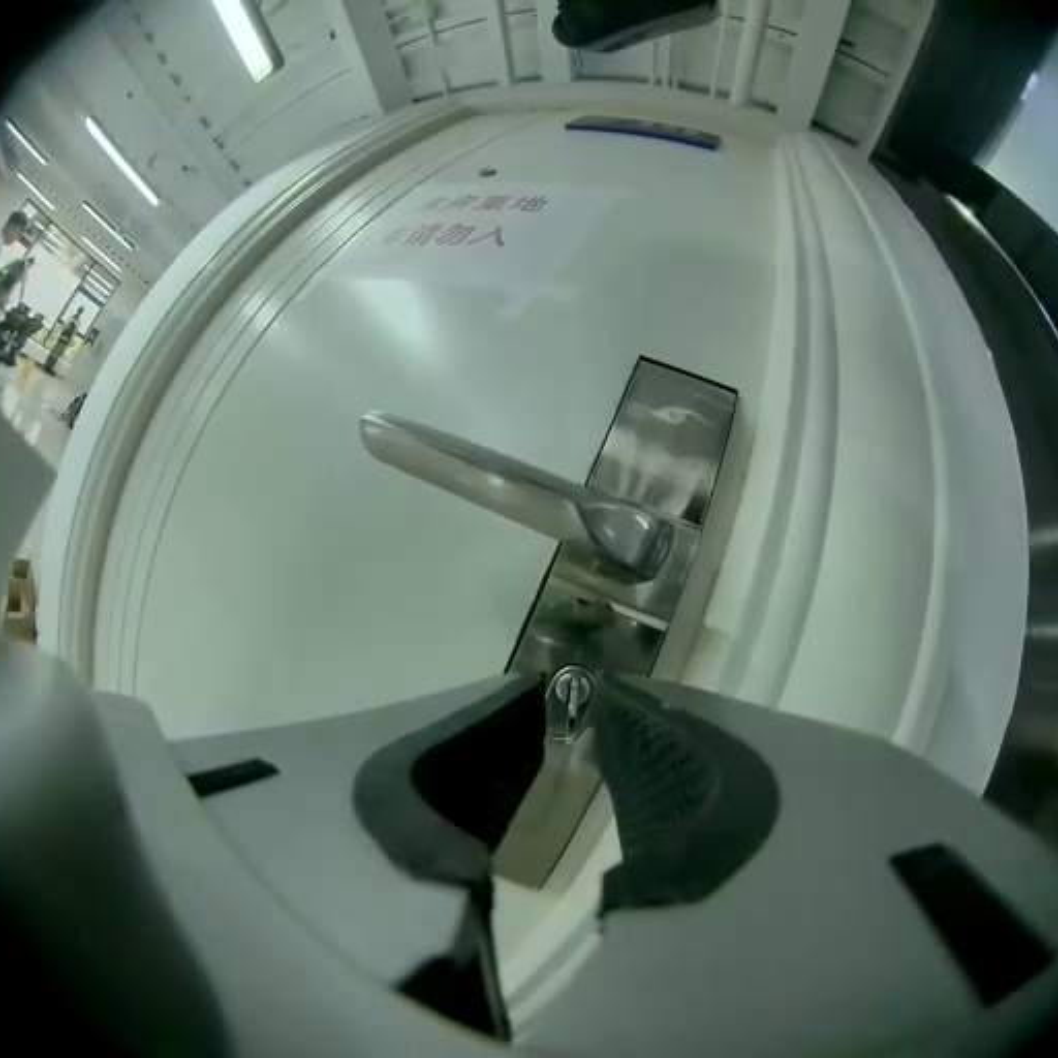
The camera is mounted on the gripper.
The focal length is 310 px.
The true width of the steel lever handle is 2.0 centimeters.
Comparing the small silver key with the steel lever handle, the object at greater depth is the small silver key.
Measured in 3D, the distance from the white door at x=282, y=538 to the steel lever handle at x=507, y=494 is 20.8 centimeters.
